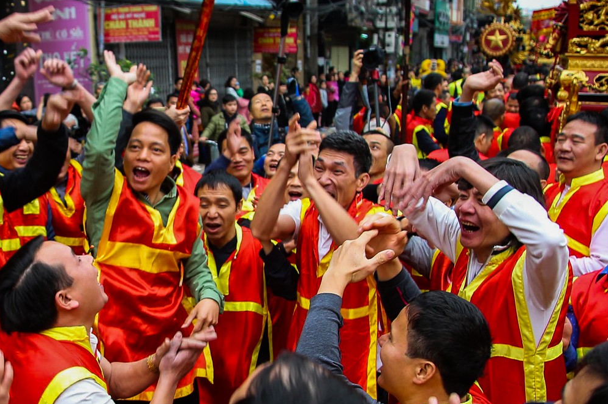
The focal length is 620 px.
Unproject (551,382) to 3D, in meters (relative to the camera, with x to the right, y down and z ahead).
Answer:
(0.91, 0.67, 2.36)

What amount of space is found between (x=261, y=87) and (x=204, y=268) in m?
8.48

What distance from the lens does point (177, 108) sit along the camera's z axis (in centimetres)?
395

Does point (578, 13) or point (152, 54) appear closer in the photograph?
point (578, 13)

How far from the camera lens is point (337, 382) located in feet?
3.83

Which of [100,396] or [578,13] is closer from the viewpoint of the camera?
[100,396]

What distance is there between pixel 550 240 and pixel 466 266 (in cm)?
64

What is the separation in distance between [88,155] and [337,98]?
14654mm

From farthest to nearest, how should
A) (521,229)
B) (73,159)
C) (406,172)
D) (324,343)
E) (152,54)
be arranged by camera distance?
(152,54)
(73,159)
(406,172)
(521,229)
(324,343)

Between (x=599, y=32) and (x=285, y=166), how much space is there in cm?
331

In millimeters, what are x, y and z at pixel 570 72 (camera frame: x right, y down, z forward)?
(1853, -904, 4562)

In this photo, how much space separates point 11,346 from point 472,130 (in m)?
3.58

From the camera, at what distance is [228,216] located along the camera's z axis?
321 centimetres

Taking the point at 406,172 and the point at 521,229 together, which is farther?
the point at 406,172

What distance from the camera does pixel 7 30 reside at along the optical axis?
243 centimetres

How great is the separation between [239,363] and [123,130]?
4.38 feet

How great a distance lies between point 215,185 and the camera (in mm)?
3169

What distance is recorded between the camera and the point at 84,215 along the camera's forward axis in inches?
144

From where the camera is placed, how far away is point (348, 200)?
2.91m

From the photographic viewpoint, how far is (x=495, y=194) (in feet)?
6.83

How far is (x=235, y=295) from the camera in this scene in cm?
321

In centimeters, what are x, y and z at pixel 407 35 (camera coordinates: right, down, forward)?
(85, -139, 533)

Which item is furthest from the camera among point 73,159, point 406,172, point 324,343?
point 73,159
